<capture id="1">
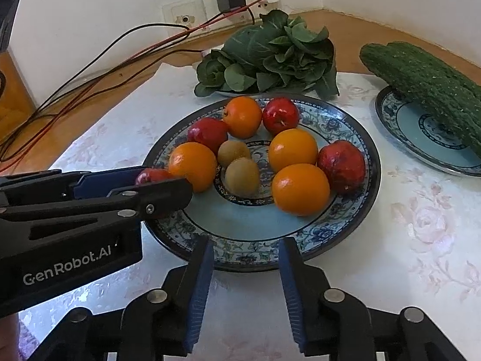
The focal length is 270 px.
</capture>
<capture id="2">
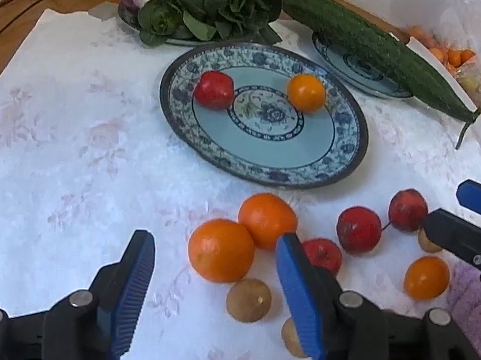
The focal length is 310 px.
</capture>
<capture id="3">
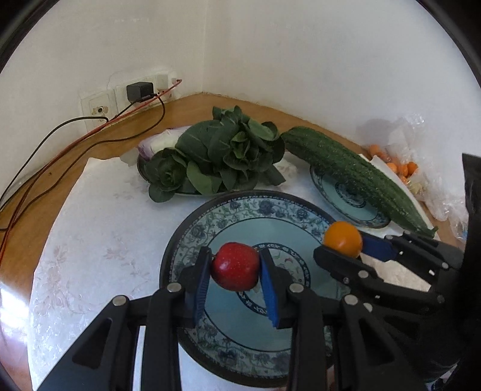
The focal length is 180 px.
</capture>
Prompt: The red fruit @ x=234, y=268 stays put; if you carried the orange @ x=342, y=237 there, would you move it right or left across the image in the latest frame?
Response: left

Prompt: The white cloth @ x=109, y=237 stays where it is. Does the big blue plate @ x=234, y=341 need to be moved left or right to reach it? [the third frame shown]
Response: left

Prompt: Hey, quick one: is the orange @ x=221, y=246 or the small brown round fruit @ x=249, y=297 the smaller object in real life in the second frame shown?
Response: small brown round fruit

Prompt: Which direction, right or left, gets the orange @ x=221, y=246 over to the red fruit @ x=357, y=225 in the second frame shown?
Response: right

